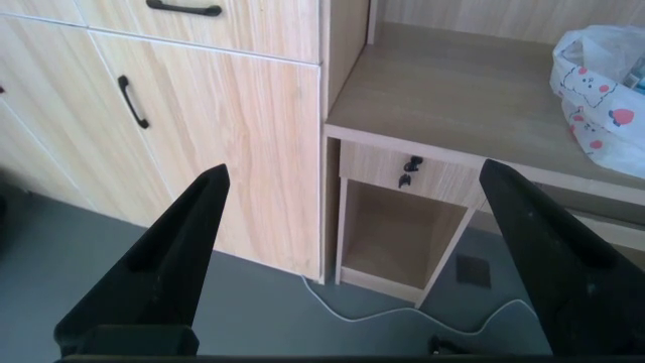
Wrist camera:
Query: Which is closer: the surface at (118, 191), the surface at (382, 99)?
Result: the surface at (382, 99)
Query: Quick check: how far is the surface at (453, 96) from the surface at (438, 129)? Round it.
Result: approximately 11cm
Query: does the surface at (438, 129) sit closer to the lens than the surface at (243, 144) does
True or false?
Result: true
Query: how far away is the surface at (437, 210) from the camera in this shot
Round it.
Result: approximately 105cm
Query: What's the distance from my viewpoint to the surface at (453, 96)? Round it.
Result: approximately 61cm
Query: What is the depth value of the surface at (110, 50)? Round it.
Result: approximately 56cm
